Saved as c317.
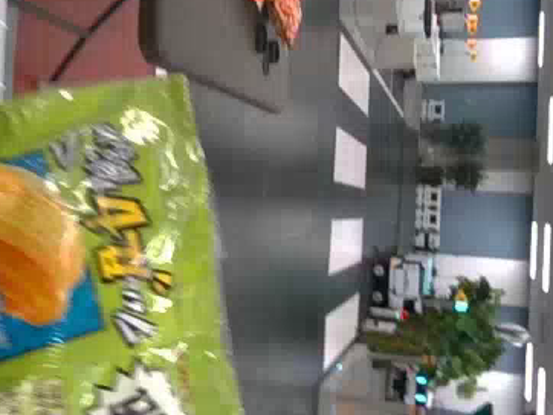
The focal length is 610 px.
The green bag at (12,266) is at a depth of 19 cm.
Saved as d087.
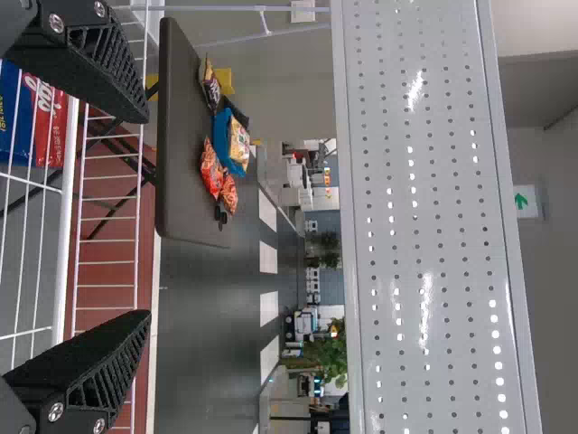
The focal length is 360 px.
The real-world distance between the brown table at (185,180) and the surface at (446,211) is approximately 103 cm.
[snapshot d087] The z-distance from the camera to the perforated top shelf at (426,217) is 39 cm.
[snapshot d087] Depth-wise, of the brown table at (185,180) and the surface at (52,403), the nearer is the surface at (52,403).
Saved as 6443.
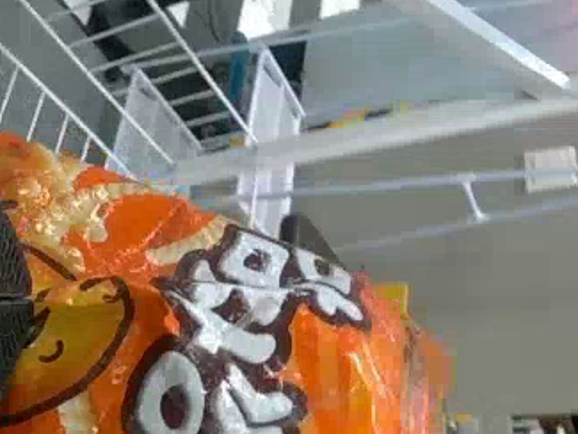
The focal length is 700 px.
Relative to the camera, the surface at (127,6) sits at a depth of 219 cm.
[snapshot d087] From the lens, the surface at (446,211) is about 39 cm away.
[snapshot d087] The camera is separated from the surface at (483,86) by 41 cm.
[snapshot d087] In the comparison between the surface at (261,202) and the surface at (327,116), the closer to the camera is the surface at (327,116).
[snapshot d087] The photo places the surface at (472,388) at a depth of 35 cm.
